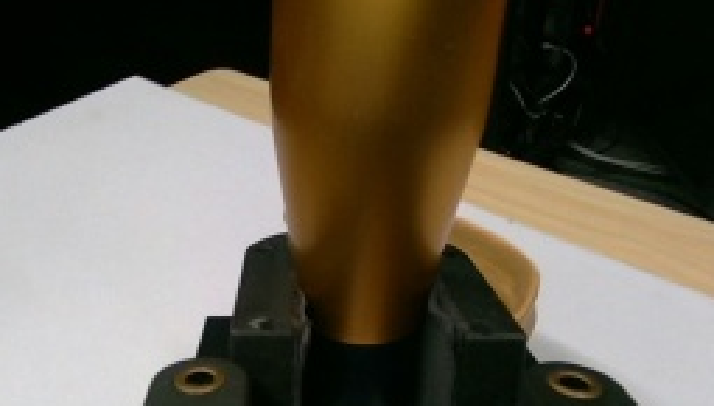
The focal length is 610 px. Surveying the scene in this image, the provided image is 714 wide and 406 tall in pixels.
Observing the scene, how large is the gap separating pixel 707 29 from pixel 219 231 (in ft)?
4.137

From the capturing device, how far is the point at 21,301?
1.047 feet

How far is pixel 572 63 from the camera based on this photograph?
1.570m

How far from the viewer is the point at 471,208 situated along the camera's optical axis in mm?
384

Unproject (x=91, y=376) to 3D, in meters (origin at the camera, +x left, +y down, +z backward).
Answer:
(0.127, 0.083, -0.274)

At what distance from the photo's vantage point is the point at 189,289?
0.324 metres

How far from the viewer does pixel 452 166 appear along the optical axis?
7.3 centimetres

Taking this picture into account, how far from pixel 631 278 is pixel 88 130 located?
16.25 inches

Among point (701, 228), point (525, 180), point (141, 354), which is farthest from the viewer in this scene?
point (525, 180)

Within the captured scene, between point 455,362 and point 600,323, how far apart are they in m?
0.251

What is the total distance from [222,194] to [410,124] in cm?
35.1

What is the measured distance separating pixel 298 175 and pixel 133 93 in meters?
0.526

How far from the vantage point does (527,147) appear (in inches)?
62.89

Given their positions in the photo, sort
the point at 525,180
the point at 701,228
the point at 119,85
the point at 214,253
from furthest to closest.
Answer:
the point at 119,85, the point at 525,180, the point at 701,228, the point at 214,253

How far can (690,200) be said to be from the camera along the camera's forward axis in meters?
1.583

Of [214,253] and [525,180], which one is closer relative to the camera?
[214,253]

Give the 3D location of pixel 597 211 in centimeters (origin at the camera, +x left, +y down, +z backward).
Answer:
(-15.4, 0.6, -41.1)

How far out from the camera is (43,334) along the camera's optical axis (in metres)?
0.297

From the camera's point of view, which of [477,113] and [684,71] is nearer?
[477,113]

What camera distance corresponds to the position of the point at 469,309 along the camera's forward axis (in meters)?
0.078

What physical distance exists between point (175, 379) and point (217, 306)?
0.255 m

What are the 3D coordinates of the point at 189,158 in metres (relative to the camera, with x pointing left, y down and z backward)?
(0.126, -0.033, -0.448)
